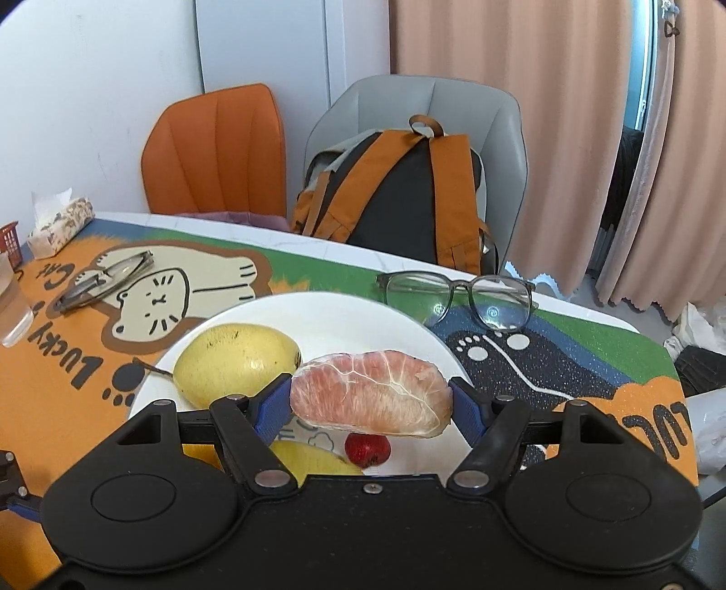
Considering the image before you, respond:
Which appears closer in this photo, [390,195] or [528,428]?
[528,428]

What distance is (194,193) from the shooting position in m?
0.918

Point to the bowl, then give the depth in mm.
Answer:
[345,317], 230 mm

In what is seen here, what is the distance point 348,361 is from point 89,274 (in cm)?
44.0

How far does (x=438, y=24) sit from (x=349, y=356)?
51.82 inches

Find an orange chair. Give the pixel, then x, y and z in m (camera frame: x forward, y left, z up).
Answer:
[218,154], at (0.883, 0.463, 0.438)

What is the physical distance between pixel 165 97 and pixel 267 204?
0.533 metres

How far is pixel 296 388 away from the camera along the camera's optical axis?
13.3 cm

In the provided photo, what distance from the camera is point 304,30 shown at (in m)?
0.698

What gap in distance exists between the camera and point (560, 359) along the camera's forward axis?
0.238 m

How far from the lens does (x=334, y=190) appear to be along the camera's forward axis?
0.574m

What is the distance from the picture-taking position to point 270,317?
0.232 m

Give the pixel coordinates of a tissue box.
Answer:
(58, 225)

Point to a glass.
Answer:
(14, 313)

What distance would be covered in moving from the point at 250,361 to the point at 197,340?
0.039 meters

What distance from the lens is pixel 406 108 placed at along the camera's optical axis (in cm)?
63.0

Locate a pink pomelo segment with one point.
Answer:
(370, 395)

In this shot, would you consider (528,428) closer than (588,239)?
Yes

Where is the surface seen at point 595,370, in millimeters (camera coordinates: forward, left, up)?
(226, -180, -57)

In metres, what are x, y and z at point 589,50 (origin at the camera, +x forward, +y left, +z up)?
(0.752, -0.763, 0.876)

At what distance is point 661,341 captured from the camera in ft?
3.698

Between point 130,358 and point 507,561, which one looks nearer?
point 507,561

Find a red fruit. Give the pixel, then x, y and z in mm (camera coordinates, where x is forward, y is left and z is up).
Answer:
(367, 449), at (165, 2, -78)
